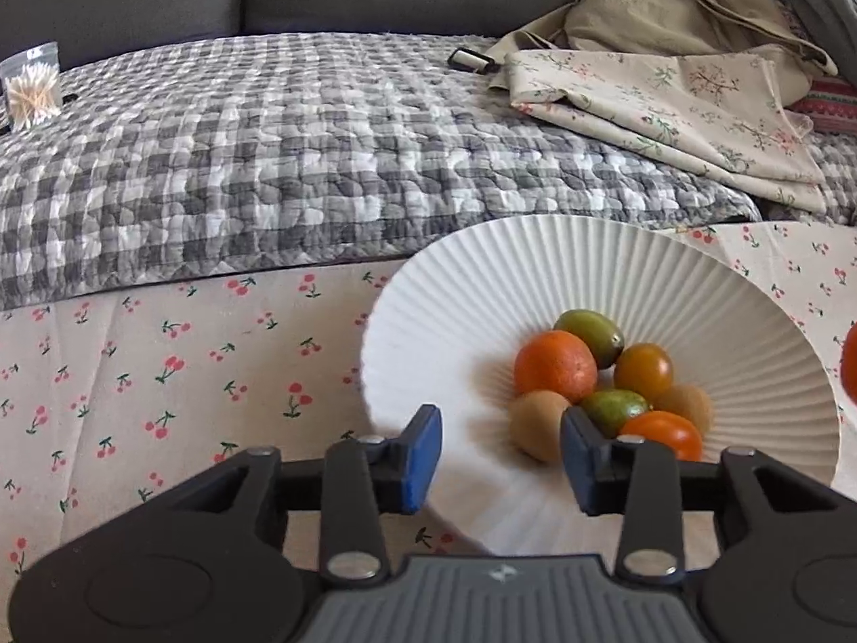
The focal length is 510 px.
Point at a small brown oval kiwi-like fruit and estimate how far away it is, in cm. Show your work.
Pixel: (536, 412)
Endpoints: (529, 454), (543, 390)
Size in the image = √((543 - 529)² + (454 - 390)²) = 66 px
Physical size ≈ 2.6 cm
Depth = focal length · physical size / size in the image = 510 · 2.6 / 66 = 20.1 cm
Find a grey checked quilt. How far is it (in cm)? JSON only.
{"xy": [246, 153], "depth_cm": 28.6}
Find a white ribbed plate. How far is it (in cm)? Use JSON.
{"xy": [449, 324], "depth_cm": 22.8}
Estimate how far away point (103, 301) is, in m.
0.239
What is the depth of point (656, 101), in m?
0.478
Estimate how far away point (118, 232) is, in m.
0.244
